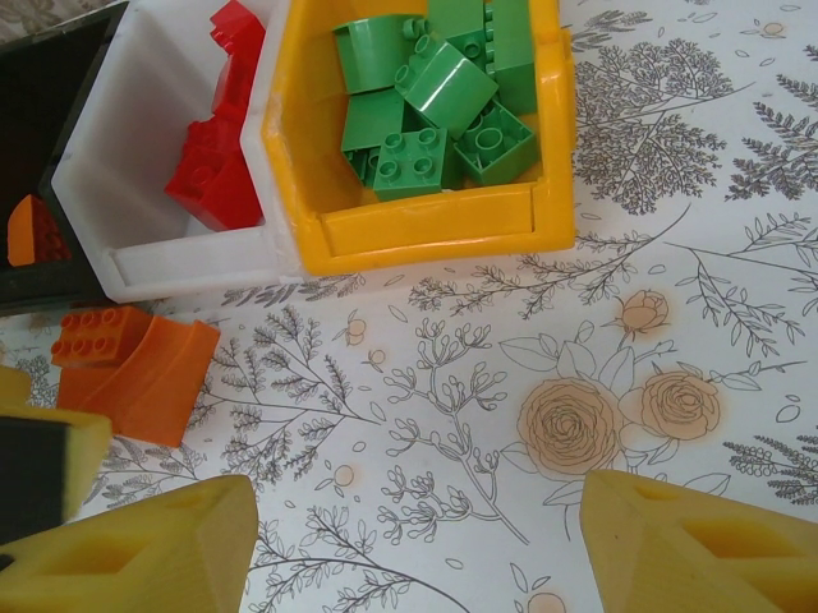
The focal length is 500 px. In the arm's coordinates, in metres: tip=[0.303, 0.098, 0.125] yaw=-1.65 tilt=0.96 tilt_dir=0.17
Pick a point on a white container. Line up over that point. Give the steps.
White container: pixel (148, 249)
Spot straight below the gripper: (515, 529)
Error right in the picture ≈ -0.161 m
Error up in the picture ≈ 0.131 m
Picture right, in the arm's axes = (cos(yaw), sin(yaw)) = (cos(-1.65), sin(-1.65)) = (-0.079, -0.997)
Picture up, in the arm's axes = (-sin(yaw), cos(yaw)) = (0.997, -0.079)
Move = error right × picture right + error up × picture up = -0.161 × (-0.079, -0.997) + 0.131 × (0.997, -0.079) = (0.143, 0.150) m
Target = tip + move = (0.303, 0.098) + (0.143, 0.150) = (0.446, 0.248) m
Distance to move = √(0.143² + 0.150²) = 0.207 m
Already lined up (within 0.02 m)? 0.207 ≥ 0.02, so no
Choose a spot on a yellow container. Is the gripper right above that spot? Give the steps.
Yellow container: pixel (348, 233)
Spot straight below the gripper: (515, 529)
Error right in the picture ≈ -0.054 m
Error up in the picture ≈ 0.118 m
Picture right, in the arm's axes = (cos(yaw), sin(yaw)) = (cos(-1.65), sin(-1.65)) = (-0.079, -0.997)
Picture up, in the arm's axes = (-sin(yaw), cos(yaw)) = (0.997, -0.079)
Move = error right × picture right + error up × picture up = -0.054 × (-0.079, -0.997) + 0.118 × (0.997, -0.079) = (0.122, 0.045) m
Target = tip + move = (0.303, 0.098) + (0.122, 0.045) = (0.425, 0.143) m
Distance to move = √(0.122² + 0.045²) = 0.130 m
Lined up (within 0.02 m)? 0.130 ≥ 0.02, so no
